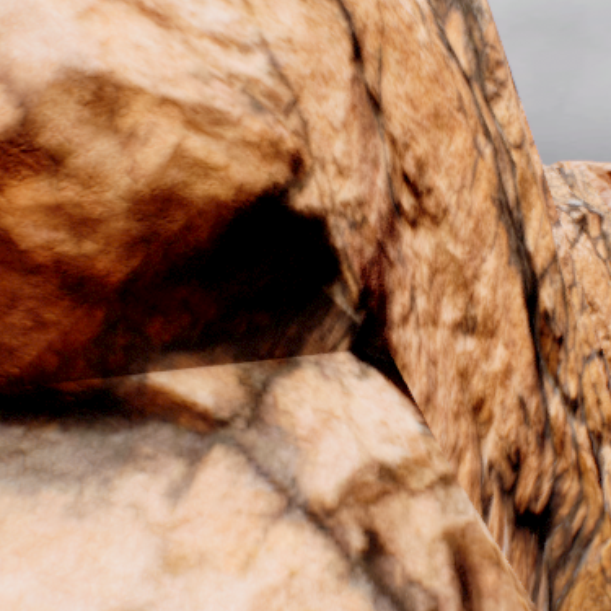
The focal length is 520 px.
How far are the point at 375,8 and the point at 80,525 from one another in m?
5.57

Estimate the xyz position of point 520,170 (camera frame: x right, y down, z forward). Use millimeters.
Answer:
(4002, -2518, 8975)

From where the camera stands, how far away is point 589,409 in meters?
11.4

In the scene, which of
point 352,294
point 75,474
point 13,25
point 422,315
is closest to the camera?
point 13,25

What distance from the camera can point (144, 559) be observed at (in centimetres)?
317

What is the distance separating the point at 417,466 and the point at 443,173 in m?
4.20

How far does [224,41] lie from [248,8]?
56 centimetres

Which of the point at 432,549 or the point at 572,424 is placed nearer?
the point at 432,549

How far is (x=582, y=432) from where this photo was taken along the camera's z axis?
10.9m

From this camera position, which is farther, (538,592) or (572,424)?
(572,424)

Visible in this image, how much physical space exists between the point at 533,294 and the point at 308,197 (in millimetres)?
6620

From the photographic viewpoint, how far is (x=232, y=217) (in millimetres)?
3425

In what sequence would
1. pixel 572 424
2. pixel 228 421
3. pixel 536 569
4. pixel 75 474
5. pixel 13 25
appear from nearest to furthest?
pixel 13 25 < pixel 75 474 < pixel 228 421 < pixel 536 569 < pixel 572 424

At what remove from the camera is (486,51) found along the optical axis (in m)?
8.51

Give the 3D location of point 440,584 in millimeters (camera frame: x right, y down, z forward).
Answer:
(897, 1776, 3437)

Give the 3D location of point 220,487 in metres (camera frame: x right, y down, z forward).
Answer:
(-0.48, 1.11, 3.48)

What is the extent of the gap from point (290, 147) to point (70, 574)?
2.93 metres

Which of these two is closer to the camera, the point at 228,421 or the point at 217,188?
the point at 217,188

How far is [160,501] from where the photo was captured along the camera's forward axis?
3.36 m

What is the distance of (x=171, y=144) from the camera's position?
318cm

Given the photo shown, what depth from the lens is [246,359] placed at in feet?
13.8

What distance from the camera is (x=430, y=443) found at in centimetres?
407

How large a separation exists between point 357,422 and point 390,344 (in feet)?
3.52
